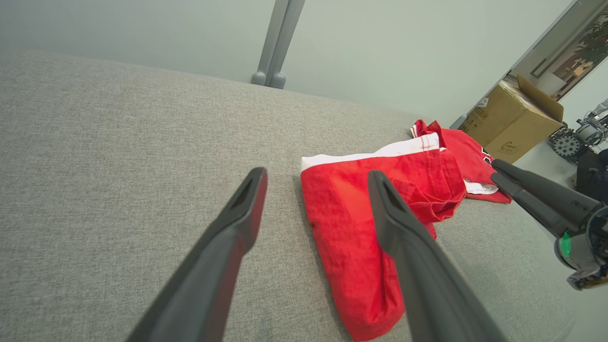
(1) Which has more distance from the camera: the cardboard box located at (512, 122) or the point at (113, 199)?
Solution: The cardboard box located at (512, 122).
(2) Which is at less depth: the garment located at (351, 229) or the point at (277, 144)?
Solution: The garment located at (351, 229).
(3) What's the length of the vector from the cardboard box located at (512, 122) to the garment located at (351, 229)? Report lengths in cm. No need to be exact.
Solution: 106 cm.
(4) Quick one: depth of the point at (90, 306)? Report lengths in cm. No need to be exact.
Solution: 15 cm.
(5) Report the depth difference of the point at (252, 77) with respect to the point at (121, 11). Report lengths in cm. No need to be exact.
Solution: 18 cm.
